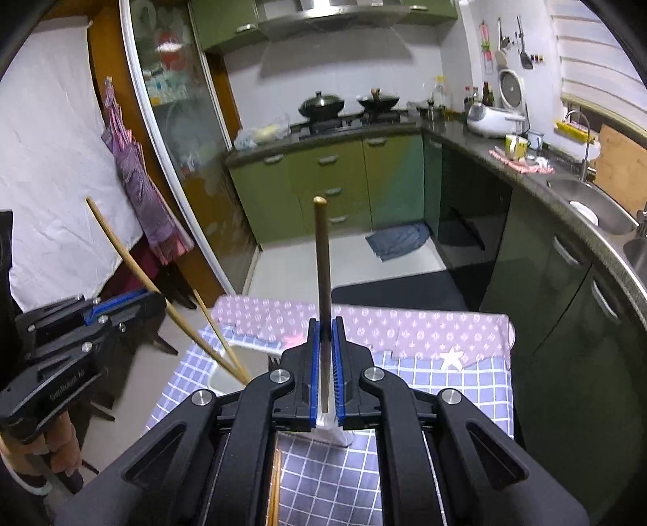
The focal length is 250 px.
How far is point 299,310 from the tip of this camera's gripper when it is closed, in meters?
0.365

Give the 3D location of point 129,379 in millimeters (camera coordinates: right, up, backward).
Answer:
(-1321, -776, -1204)

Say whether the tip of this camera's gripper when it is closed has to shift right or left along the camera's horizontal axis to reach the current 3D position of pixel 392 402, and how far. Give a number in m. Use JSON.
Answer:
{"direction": "right", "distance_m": 0.020}

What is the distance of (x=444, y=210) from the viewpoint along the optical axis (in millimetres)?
1331

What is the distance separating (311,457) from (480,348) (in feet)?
1.033

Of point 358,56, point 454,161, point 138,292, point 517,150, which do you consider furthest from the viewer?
point 358,56

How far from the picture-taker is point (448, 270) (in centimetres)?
143.8

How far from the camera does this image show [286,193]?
1622 millimetres

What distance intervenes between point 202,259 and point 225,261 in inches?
5.52

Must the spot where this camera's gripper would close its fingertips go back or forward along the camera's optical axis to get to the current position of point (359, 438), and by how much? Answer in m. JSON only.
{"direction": "forward", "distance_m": 0.154}

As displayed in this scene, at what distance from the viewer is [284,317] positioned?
482mm

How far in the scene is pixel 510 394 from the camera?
0.262 meters

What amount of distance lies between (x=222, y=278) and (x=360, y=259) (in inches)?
36.12

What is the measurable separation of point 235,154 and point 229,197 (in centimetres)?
30.6

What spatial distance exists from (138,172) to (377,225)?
62.17 inches

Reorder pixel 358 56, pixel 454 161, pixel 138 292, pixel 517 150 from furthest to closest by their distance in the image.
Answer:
pixel 358 56 > pixel 454 161 > pixel 517 150 > pixel 138 292

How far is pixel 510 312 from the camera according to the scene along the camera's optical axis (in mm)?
758

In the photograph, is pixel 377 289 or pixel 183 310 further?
pixel 183 310

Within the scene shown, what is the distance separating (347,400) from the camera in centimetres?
7.0

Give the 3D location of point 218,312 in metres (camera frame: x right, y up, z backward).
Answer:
(-0.234, -0.104, -0.530)

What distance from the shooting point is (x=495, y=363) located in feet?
1.005

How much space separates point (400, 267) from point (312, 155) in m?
0.907

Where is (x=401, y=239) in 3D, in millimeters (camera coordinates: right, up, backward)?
(590, 203, -1748)

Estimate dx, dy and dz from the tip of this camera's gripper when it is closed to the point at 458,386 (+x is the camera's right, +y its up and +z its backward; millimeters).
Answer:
(207, -144, -174)

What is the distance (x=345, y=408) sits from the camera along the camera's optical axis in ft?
0.221

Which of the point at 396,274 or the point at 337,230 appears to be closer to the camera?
the point at 396,274

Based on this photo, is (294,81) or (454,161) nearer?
(454,161)
